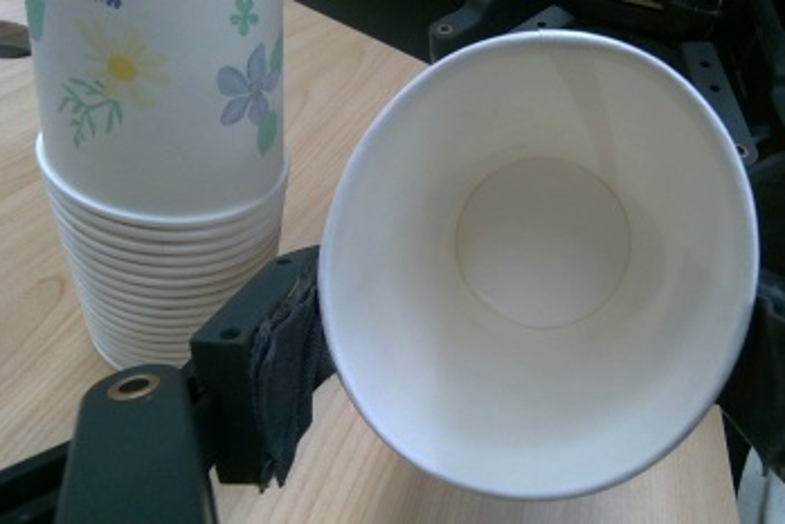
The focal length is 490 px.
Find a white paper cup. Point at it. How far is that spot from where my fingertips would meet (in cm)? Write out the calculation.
Where the fingertips would meet: at (499, 278), depth ≈ 11.2 cm
White paper cup: at (538, 275), depth ≈ 13.1 cm
Forward = object depth - fingertip depth = 13.1 - 11.2 = 1.9 cm
Right of the fingertips ≈ 1.2 cm
Down from the fingertips ≈ -0.1 cm
Total distance = √(forward² + right² + down²) = √(1.9² + 1.2² + (-0.1)²) = 2.2 cm
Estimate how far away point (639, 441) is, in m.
0.081
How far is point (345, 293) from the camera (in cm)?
8.5
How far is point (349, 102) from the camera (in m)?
0.400
